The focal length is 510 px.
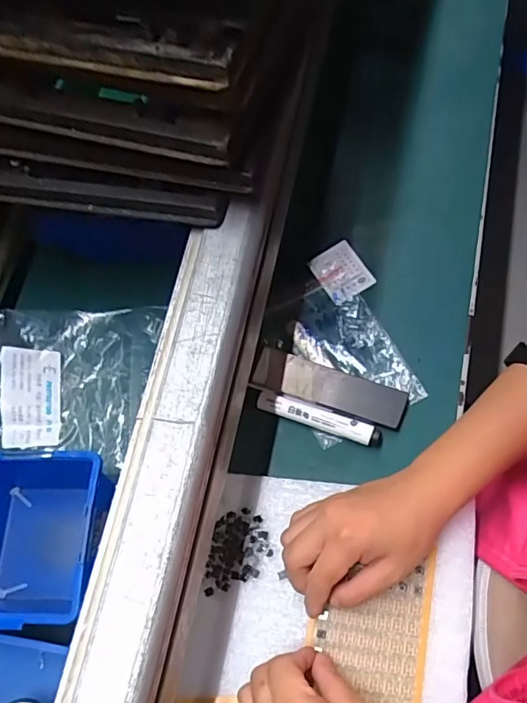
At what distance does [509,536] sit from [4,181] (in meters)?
0.45

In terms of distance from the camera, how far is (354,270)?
484 millimetres

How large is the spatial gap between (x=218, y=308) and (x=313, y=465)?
145 millimetres

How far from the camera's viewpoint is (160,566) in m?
0.27

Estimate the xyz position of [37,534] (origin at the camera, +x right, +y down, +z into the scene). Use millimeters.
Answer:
(-184, 157, 420)

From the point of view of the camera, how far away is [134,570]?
0.27 m

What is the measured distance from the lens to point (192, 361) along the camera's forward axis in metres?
0.33

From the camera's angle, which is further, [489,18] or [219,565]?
[489,18]

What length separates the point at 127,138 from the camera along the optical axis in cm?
35.9

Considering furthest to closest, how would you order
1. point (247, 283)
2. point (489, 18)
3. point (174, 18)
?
1. point (489, 18)
2. point (247, 283)
3. point (174, 18)

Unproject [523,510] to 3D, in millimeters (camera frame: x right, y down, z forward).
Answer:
(201, 124, 352)

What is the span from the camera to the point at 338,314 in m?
0.47

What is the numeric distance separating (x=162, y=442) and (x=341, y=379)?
0.569 ft

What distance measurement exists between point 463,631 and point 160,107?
15.49 inches

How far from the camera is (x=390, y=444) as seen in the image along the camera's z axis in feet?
1.30

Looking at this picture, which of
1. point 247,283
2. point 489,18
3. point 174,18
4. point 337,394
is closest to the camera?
point 174,18

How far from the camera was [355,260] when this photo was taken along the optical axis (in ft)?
1.61

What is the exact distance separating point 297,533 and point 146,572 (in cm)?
10.5

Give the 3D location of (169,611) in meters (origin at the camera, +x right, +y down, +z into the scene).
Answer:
(-0.052, 0.147, 0.265)

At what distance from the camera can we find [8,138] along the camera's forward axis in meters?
0.40

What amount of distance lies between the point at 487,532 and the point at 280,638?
0.605 feet

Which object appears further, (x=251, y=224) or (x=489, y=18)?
(x=489, y=18)
